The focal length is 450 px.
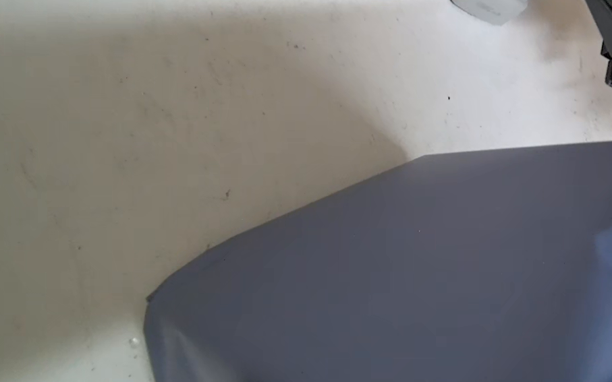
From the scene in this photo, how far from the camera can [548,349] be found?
0.242 feet

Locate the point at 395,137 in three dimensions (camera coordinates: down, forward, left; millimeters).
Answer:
(-25, 225, -46)

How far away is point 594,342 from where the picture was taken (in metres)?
0.073

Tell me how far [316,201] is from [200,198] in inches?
1.77

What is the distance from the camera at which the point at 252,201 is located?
0.192 meters

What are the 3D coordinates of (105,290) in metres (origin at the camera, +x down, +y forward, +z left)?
(0.029, 0.171, 0.060)

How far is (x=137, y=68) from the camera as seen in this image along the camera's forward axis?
0.180 m

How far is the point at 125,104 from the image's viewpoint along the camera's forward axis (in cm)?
17.8

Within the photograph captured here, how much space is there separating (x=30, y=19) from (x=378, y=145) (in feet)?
0.435

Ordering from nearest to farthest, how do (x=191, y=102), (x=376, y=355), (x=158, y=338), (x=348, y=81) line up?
(x=376, y=355)
(x=158, y=338)
(x=191, y=102)
(x=348, y=81)

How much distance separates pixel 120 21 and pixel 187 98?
0.032 meters

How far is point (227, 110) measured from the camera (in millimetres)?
192

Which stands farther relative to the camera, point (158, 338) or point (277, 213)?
point (277, 213)

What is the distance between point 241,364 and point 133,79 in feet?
0.355

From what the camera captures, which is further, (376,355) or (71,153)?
(71,153)

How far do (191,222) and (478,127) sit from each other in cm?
16.3

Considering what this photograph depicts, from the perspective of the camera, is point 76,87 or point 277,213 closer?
point 76,87

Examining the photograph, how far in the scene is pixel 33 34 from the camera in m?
0.169

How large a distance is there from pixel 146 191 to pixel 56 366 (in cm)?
5.4

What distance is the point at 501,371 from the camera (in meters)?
0.075

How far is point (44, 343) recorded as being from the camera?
16.4 centimetres

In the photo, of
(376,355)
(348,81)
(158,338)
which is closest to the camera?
(376,355)

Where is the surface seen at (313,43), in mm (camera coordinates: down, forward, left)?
(-63, 211, -5)
